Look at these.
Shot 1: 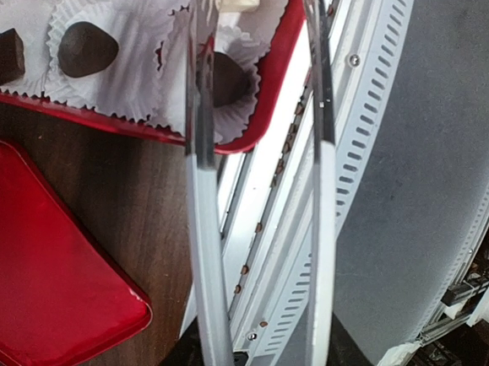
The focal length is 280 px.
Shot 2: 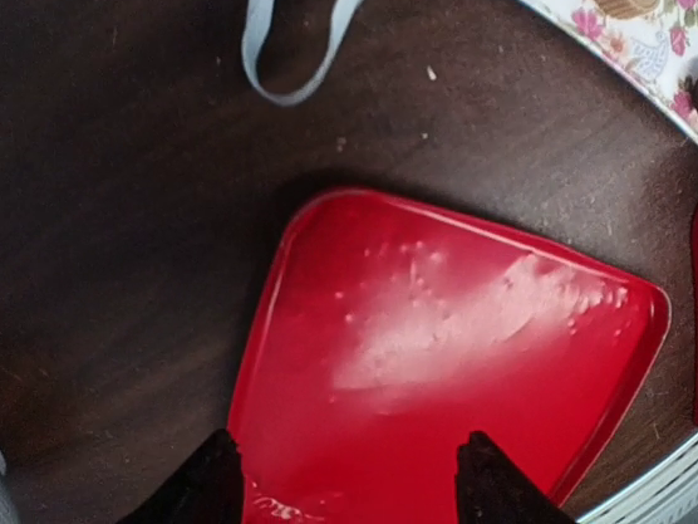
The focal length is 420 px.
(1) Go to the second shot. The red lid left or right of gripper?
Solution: right
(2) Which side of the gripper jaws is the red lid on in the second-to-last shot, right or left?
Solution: left
